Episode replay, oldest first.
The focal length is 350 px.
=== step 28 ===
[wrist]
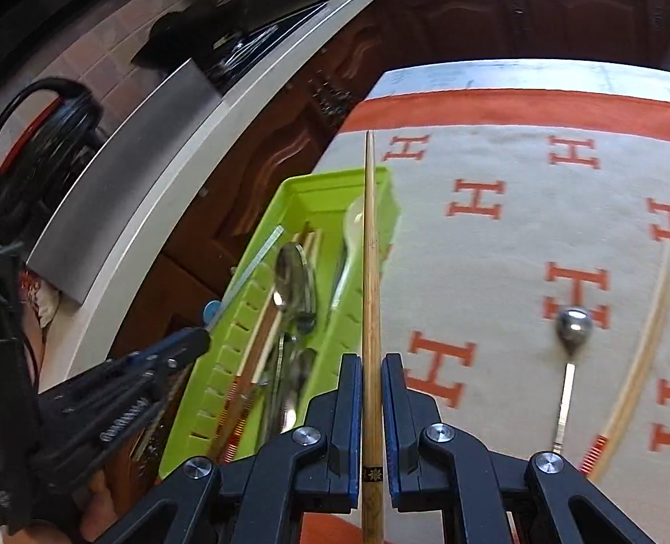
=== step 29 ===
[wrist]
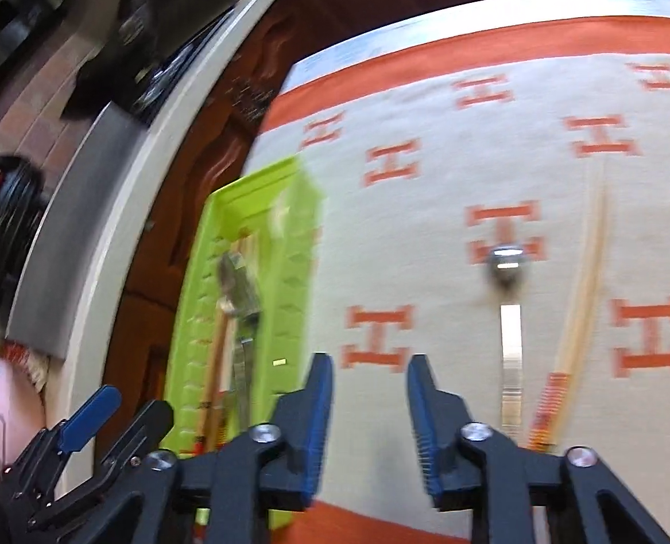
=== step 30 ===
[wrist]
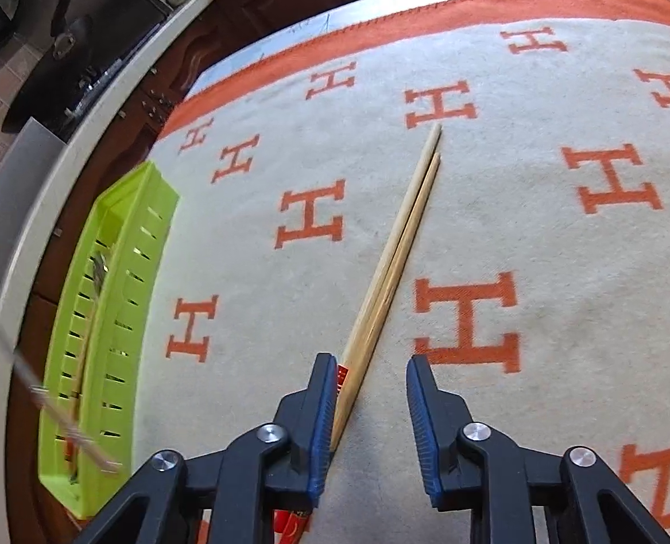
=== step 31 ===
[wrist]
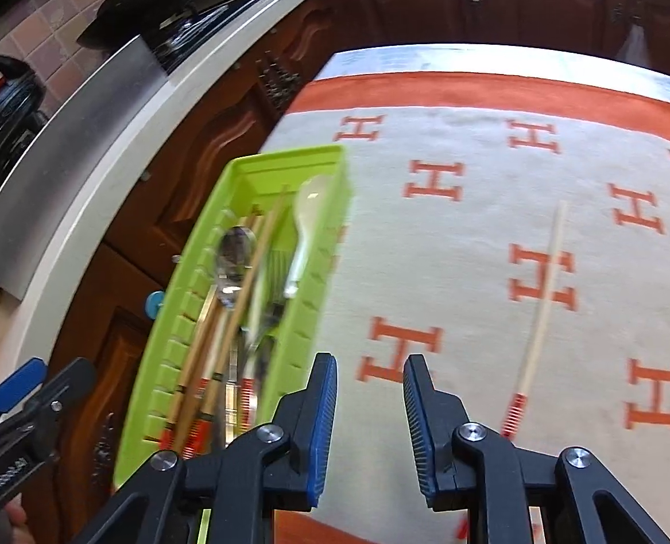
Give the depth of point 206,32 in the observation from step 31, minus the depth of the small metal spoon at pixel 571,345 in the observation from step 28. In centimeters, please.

34 centimetres

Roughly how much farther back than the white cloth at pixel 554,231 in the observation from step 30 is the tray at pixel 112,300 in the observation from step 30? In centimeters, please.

About 9 centimetres

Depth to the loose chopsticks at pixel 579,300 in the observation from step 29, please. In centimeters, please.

About 17 centimetres

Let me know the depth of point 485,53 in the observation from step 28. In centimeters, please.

About 73 centimetres

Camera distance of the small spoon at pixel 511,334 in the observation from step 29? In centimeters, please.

About 18 centimetres

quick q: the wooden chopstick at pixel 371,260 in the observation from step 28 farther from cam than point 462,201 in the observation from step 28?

No

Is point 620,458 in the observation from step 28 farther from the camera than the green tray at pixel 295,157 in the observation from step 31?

No

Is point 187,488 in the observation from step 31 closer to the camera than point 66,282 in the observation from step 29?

Yes

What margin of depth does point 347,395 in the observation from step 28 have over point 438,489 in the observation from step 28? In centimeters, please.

About 3 centimetres

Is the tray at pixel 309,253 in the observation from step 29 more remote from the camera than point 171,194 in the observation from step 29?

No

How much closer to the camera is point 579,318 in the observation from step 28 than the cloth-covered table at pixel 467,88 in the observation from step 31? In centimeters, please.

15 centimetres

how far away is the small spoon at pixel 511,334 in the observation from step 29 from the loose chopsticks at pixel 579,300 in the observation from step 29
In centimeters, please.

About 5 centimetres

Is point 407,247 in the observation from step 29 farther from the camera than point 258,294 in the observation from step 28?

No

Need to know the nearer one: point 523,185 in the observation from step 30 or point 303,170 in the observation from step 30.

Point 523,185 in the observation from step 30

